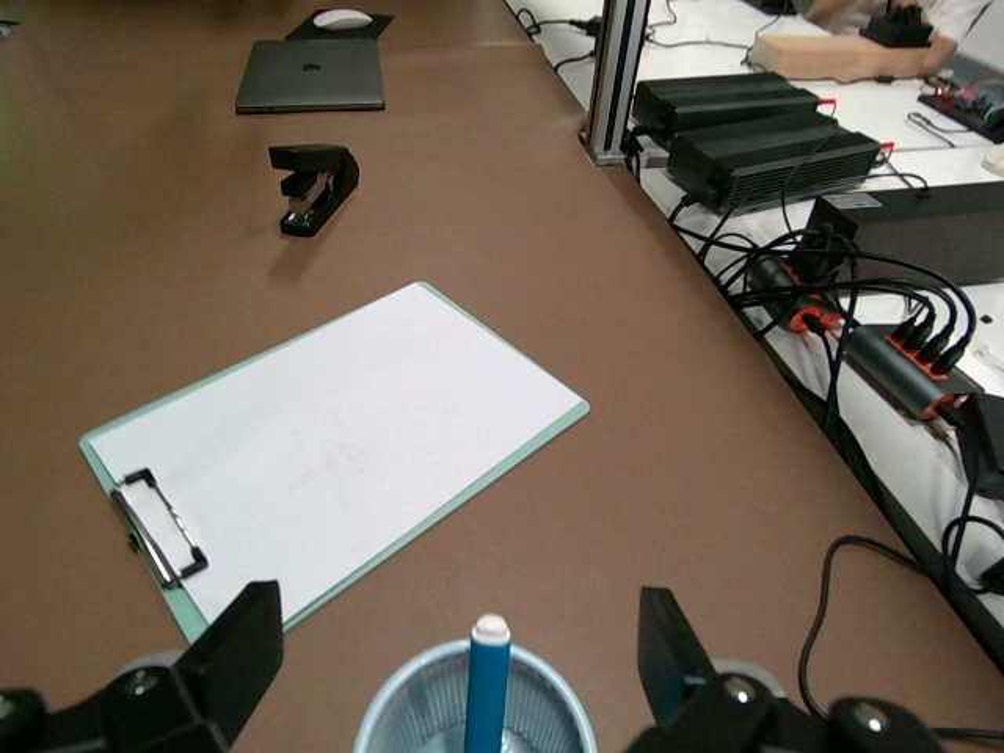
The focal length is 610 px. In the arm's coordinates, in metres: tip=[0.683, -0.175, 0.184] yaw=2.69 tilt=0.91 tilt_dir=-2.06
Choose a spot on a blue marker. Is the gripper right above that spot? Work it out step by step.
Blue marker: at (490, 636)
Going straight down, the gripper lands at: (467, 718)
Error right in the picture ≈ 0.009 m
Error up in the picture ≈ 0.021 m
Picture right, in the arm's axes = (cos(yaw), sin(yaw)) = (cos(2.69), sin(2.69)) = (-0.900, 0.436)
Picture up, in the arm's axes = (-sin(yaw), cos(yaw)) = (-0.436, -0.900)
Move = error right × picture right + error up × picture up = 0.009 × (-0.900, 0.436) + 0.021 × (-0.436, -0.900) = (-0.017, -0.015) m
New position = tip + move = (0.683, -0.175) + (-0.017, -0.015) = (0.666, -0.190) m
Distance to move = √((-0.017)² + (-0.015)²) = 0.023 m
Lined up (within 0.02 m)? 0.023 ≥ 0.02, so no
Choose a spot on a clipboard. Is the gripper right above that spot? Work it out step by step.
Clipboard: at (291, 469)
Going straight down, the gripper lands at: (467, 718)
Error right in the picture ≈ -0.127 m
Error up in the picture ≈ 0.184 m
Picture right, in the arm's axes = (cos(yaw), sin(yaw)) = (cos(2.69), sin(2.69)) = (-0.900, 0.436)
Picture up, in the arm's axes = (-sin(yaw), cos(yaw)) = (-0.436, -0.900)
Move = error right × picture right + error up × picture up = -0.127 × (-0.900, 0.436) + 0.184 × (-0.436, -0.900) = (0.034, -0.221) m
New position = tip + move = (0.683, -0.175) + (0.034, -0.221) = (0.717, -0.396) m
Distance to move = √(0.034² + (-0.221)²) = 0.224 m
Lined up (within 0.02 m)? 0.224 ≥ 0.02, so no
